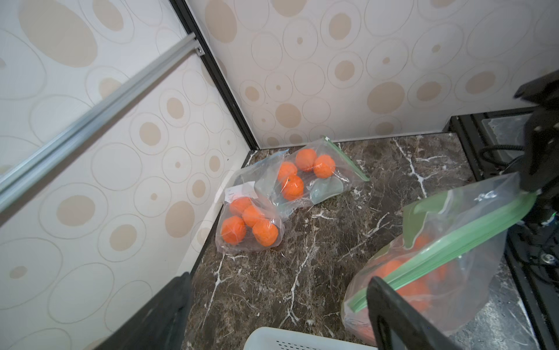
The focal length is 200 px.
1. alignment move for the white basket seen at <266, 338>? I need it in m. Answer in a sentence.
Lining the jaws up with the white basket seen at <266, 338> requires a translation of 0.018m to the left and 0.294m down.
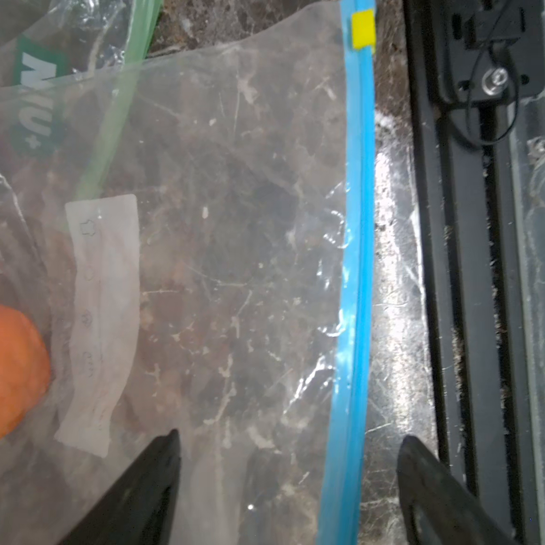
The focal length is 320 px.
2. alignment move for the bag seen at <162, 193>? I need it in m. Answer in a sentence.
Lining the jaws up with the bag seen at <162, 193> requires a translation of 0.083m to the left and 0.036m up.
